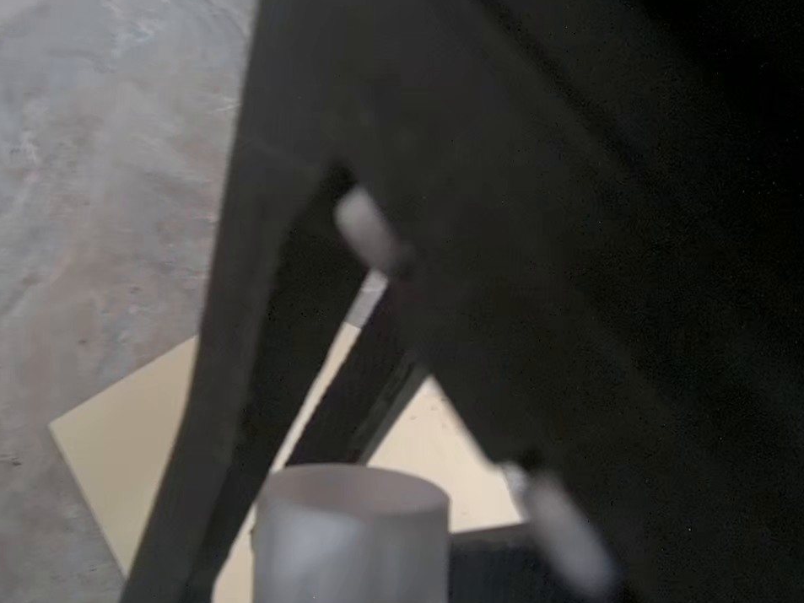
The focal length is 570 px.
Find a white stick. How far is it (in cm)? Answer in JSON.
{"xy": [348, 551], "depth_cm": 6.3}
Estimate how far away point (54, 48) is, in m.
0.418
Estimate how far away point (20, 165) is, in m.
0.362
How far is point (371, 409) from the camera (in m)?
0.090
